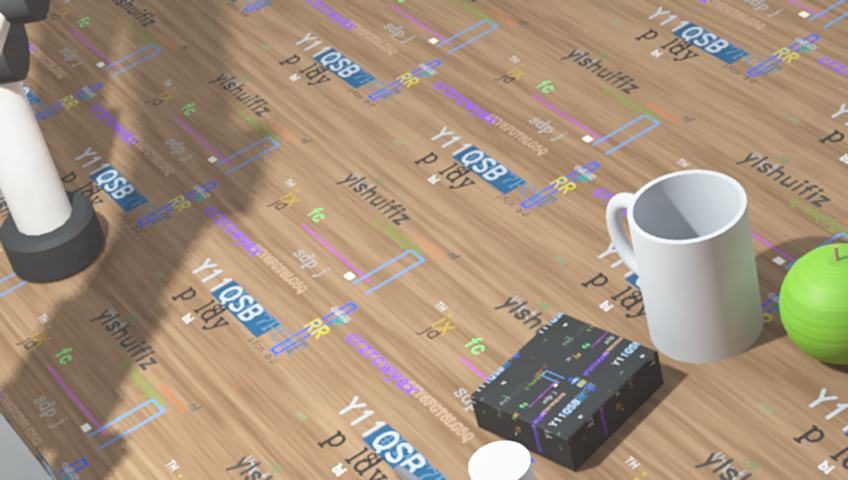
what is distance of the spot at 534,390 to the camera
approx. 1.164 m
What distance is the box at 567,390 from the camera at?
approx. 1.158 m
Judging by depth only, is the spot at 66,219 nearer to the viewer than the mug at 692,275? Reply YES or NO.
NO
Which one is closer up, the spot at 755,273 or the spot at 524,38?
the spot at 755,273
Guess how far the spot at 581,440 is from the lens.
approx. 1.137 m
